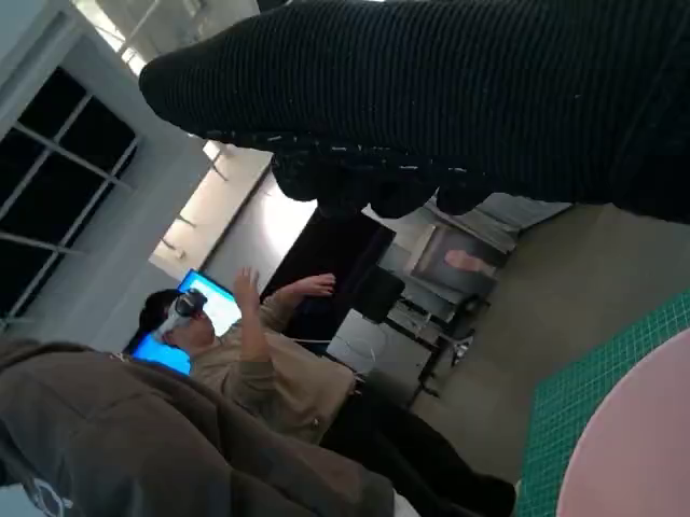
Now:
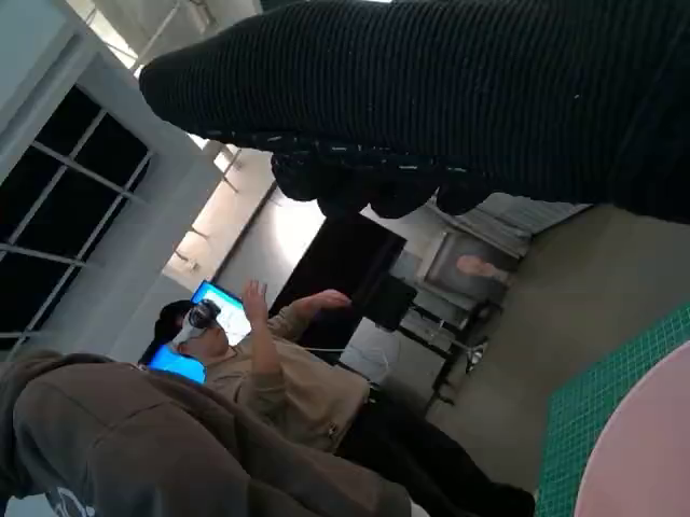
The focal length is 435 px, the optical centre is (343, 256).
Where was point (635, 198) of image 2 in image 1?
on the gripper
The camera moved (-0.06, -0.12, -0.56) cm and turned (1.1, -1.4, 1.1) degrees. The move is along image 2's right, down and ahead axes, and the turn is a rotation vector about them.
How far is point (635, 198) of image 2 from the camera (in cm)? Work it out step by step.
Match in image 1: it moves with the camera, so can't triangulate
Depth by eye ≈ 5.7 cm
